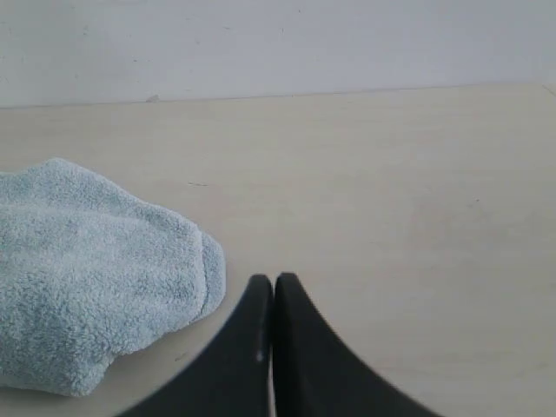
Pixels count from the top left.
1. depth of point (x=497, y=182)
About 440 mm.
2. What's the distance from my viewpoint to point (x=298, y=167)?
About 486 mm.
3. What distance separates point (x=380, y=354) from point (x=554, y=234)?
About 203 mm.
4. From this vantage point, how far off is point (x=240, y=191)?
About 453 mm.
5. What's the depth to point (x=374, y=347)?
About 294 mm.
